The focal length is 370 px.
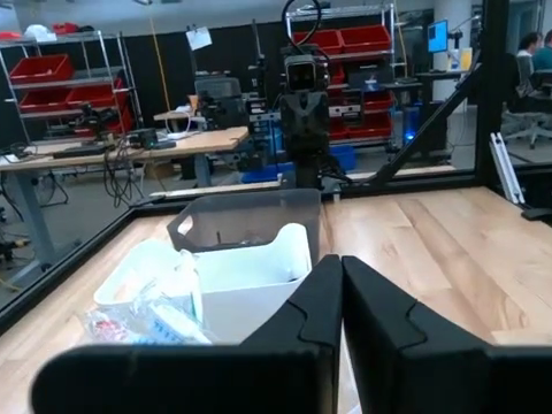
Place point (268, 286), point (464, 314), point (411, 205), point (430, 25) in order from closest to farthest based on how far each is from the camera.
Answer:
point (268, 286) → point (464, 314) → point (411, 205) → point (430, 25)

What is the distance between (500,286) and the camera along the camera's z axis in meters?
0.399

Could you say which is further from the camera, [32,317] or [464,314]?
[32,317]

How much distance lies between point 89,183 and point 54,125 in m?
0.961

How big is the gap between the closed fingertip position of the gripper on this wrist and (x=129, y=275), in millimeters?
334

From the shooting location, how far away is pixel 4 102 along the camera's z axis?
5.191m

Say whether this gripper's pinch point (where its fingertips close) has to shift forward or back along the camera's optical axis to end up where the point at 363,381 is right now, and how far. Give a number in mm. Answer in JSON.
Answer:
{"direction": "back", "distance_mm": 29}

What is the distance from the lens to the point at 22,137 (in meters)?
5.311

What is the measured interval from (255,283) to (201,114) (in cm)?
249.7

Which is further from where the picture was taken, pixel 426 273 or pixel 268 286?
pixel 426 273

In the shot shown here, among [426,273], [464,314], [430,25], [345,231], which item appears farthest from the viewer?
[430,25]

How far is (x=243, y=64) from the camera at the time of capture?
507.9cm

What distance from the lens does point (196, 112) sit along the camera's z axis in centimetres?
293.2

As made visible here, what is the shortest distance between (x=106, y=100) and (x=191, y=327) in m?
5.512

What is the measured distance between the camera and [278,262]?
0.459m

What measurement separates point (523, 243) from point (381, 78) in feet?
14.151

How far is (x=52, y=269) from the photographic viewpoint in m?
0.559

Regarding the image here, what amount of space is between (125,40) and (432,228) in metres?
5.525

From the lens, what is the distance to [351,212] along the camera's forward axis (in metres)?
0.674

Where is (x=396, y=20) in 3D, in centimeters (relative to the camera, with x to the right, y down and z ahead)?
(144.6, -224.4, 435.2)

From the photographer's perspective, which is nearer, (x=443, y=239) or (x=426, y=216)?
(x=443, y=239)

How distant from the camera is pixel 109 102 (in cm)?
511.3

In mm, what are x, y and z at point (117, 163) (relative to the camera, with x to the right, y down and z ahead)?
(-892, -245, 2194)

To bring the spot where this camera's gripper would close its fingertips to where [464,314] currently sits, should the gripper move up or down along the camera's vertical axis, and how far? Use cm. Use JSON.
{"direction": "down", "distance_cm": 9.0}

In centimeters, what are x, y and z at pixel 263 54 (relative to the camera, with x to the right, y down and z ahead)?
(-14.7, -199.9, 491.8)

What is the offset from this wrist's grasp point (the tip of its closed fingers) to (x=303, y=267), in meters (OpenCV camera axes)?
(0.014, 0.053, 0.339)

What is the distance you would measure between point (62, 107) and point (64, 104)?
0.055m
